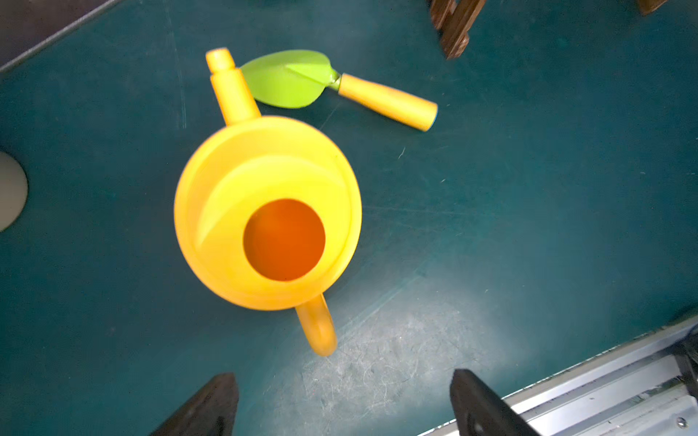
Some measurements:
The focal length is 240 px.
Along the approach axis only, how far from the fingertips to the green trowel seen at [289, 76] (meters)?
Estimated 0.205 m.
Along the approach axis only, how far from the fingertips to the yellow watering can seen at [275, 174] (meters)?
Estimated 0.065 m.
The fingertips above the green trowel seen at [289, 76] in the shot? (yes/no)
No.
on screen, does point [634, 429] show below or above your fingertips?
Point [634, 429] appears below the fingertips in the picture.
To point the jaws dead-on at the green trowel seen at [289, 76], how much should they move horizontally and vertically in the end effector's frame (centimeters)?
Move the gripper 5.3 cm left and 10.3 cm up.
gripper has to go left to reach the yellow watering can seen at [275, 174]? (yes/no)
yes
